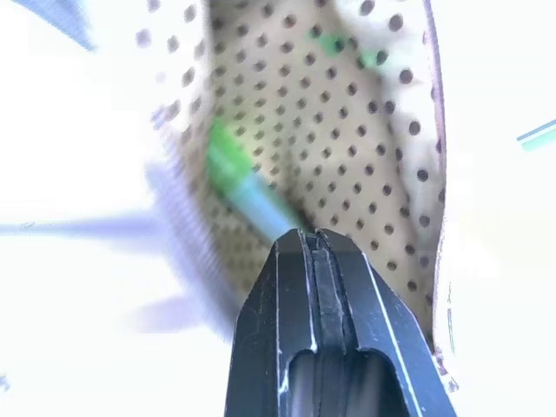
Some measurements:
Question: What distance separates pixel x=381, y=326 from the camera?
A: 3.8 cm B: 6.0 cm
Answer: B

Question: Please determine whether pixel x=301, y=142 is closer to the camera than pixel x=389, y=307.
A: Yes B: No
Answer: B

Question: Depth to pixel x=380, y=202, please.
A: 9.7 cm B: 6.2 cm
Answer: A

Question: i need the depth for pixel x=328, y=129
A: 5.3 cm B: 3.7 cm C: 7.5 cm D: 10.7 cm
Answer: D

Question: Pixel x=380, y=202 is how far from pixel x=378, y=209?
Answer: 0.2 cm

